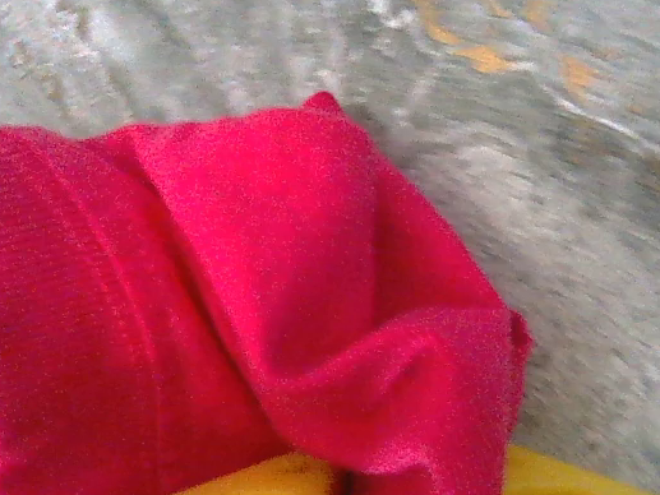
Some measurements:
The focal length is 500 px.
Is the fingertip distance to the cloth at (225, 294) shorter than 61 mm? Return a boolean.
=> true
